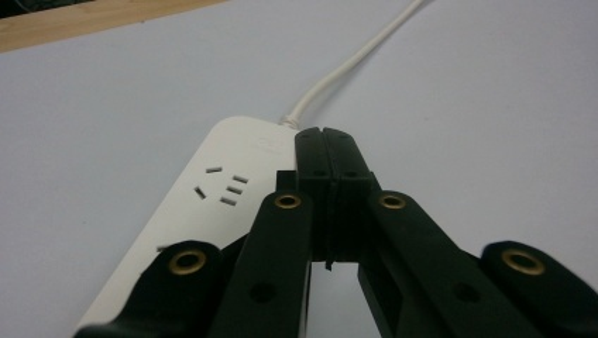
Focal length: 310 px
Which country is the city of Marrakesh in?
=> Marrakesh is in Morocco.
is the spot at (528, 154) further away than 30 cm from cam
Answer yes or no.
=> no
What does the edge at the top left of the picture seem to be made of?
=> It seems to be made of light-coloured wood.
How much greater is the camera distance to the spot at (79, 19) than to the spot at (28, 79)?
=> 5 cm
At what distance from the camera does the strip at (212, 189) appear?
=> 14 cm
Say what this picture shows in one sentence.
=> The picture shows a black gripper in front of a white power strip on a pale surface.
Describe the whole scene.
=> A white power strip lies on a pale, plain surface, with its white cord running off toward the top of the view. A black gripper with brass-coloured rings at its joints reaches in from the bottom, its fingers closed together beside the strip. A wooden edge is visible at the top left.
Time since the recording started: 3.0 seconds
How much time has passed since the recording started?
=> 3.0 seconds have passed since the recording started.
